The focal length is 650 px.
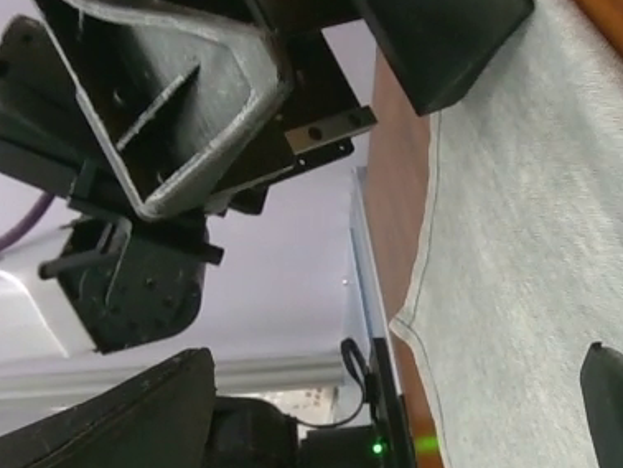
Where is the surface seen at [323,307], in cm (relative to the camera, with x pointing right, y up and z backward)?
(1.6, -8.9, -78.6)

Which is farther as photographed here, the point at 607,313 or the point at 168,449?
the point at 607,313

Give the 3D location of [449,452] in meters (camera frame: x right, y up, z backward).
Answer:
(0.072, -0.114, -0.326)

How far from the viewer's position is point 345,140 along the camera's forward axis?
0.264 m

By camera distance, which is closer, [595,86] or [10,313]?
[595,86]

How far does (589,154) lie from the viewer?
0.168 metres

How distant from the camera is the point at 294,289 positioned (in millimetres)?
759

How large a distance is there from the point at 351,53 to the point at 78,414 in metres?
0.482

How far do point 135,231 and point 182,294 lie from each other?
0.042 metres

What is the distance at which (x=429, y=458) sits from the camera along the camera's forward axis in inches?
15.19

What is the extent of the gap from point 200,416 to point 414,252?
0.922 ft

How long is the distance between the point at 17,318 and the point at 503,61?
0.898 ft

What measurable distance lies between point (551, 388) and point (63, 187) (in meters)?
0.235

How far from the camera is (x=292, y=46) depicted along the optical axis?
269mm

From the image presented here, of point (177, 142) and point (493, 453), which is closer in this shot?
point (177, 142)

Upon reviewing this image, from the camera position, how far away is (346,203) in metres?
0.676

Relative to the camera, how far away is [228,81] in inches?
6.92

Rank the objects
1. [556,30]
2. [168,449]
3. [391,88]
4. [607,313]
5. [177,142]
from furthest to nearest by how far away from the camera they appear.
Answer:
1. [391,88]
2. [177,142]
3. [556,30]
4. [607,313]
5. [168,449]

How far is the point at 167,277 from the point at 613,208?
235 millimetres

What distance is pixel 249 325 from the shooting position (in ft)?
2.615

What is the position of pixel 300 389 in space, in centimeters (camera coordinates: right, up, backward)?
(-1.3, -19.3, -80.4)

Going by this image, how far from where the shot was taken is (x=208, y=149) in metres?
0.190

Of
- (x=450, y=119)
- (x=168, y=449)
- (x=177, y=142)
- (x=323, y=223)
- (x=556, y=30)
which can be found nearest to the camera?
(x=168, y=449)
